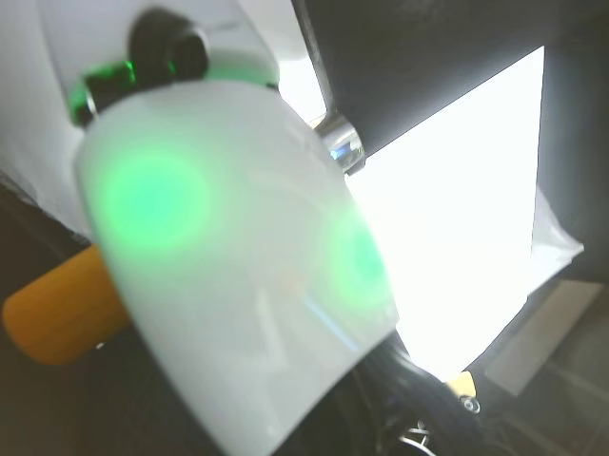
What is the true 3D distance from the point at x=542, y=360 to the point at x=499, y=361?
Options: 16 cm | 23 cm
23 cm
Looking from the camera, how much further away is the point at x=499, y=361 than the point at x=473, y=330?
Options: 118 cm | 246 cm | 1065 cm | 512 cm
118 cm
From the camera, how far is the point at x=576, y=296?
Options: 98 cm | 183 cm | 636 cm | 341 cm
183 cm
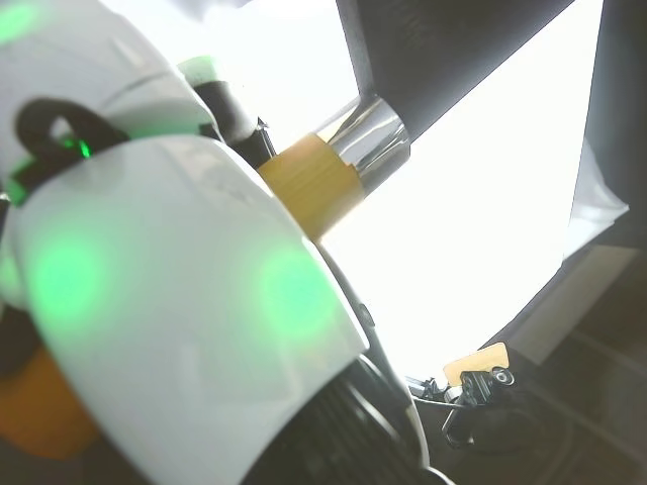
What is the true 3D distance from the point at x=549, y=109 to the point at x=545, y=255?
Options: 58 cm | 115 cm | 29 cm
29 cm
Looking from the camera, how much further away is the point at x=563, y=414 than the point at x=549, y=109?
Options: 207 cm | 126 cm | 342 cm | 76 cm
126 cm
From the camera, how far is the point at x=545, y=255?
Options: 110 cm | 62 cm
62 cm
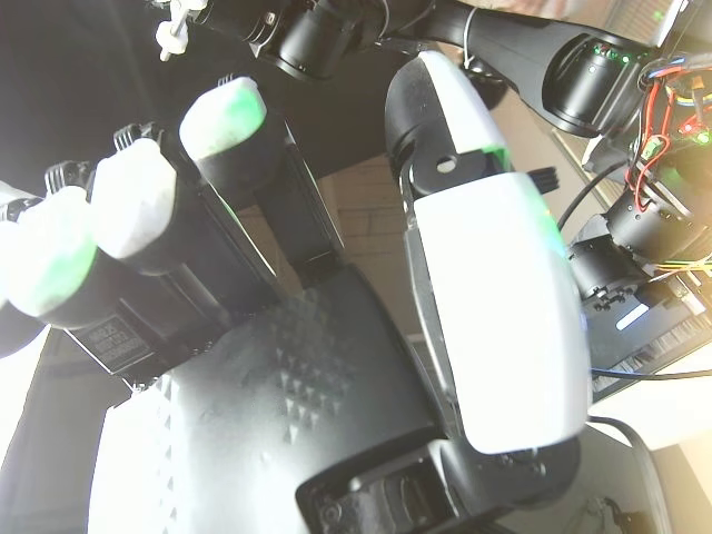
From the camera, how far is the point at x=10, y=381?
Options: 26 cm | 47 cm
47 cm
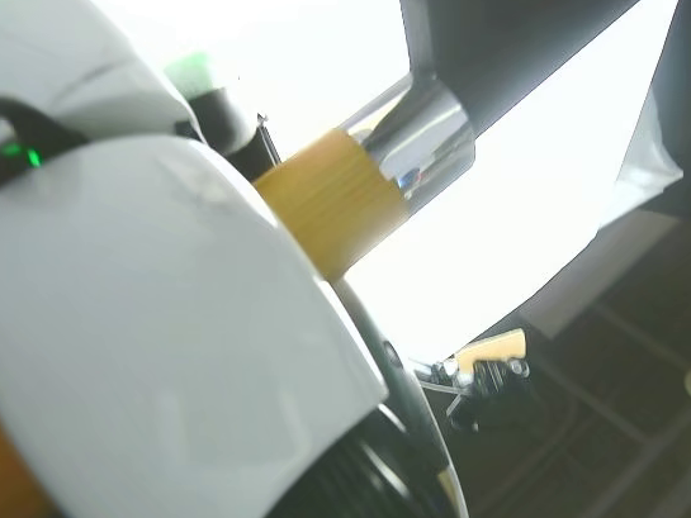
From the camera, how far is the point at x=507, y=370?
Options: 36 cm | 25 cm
36 cm
